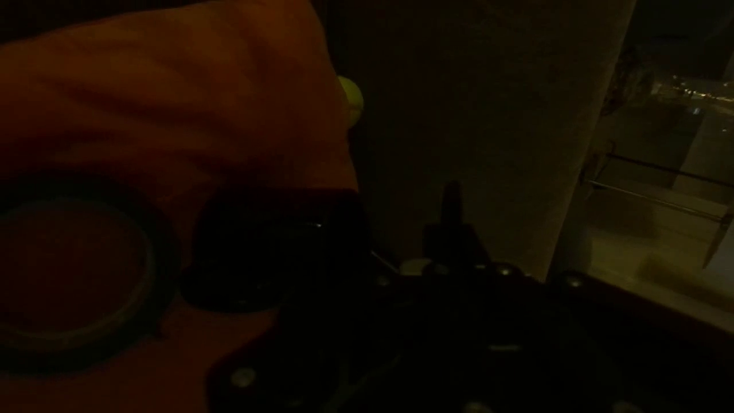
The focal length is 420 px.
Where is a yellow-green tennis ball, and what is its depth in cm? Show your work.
Pixel: (358, 104)
Edge pixels: (348, 79), (358, 120)
Apparent size = √((358 - 348)² + (120 - 79)²) = 42 px
Actual size ≈ 4.5 cm
Depth = focal length · actual size / apparent size = 420 · 4.5 / 42 = 45.0 cm
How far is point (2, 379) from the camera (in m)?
0.231
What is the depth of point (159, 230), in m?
0.239
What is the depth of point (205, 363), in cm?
30.1
